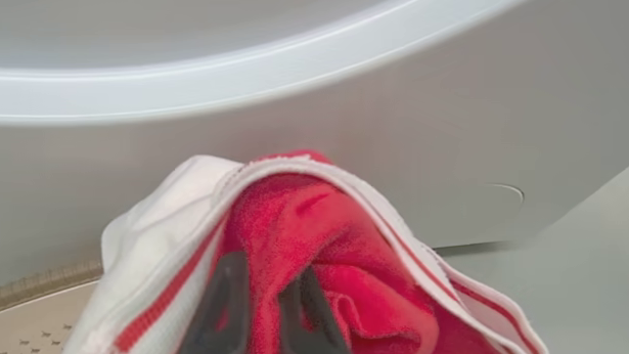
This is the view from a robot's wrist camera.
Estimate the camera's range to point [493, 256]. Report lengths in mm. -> Roughly 434 mm from the viewpoint.
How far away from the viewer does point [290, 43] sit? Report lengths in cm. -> About 19.4 cm.
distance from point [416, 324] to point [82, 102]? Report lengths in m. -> Somewhere around 0.148 m.
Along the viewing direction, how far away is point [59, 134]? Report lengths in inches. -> 7.5 in, roughly.
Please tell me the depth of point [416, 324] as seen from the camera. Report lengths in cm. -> 10.4 cm or so.
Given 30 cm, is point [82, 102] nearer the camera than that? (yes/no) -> yes
